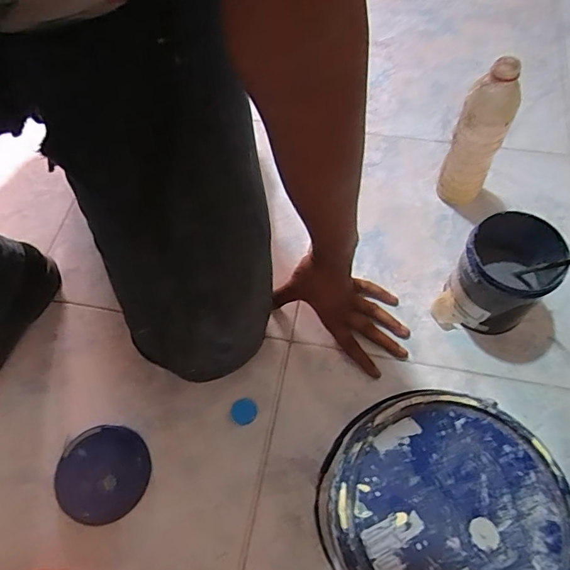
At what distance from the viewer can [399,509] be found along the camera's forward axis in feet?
1.12

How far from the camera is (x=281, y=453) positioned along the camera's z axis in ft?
1.83

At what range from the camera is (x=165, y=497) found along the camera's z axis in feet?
1.77

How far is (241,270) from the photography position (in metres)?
0.51

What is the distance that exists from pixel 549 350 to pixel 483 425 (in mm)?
268

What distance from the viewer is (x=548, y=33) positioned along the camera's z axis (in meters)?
0.88

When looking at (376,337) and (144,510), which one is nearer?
(144,510)

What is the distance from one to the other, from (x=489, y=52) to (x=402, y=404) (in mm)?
759

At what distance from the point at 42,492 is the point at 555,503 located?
1.751 ft

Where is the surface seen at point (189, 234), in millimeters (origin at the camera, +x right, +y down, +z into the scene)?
(-98, -52, 473)

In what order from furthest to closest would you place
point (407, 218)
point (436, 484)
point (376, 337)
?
point (407, 218) → point (376, 337) → point (436, 484)

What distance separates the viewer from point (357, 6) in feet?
1.00

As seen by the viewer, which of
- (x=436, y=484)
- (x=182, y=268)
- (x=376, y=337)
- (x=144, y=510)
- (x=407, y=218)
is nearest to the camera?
(x=436, y=484)

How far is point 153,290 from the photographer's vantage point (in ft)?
1.55

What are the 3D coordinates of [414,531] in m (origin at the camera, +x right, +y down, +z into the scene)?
(0.095, 0.180, 0.336)

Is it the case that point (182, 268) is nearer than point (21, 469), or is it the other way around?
point (182, 268)

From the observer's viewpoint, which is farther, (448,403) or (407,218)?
(407,218)

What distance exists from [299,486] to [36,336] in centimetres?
41.3

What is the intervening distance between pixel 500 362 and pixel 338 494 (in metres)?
0.33

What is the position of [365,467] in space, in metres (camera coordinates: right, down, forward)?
(0.062, 0.142, 0.359)

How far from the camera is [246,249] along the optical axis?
1.671 feet

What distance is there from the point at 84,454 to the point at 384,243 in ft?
1.58

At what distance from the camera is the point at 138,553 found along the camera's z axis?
0.51 metres
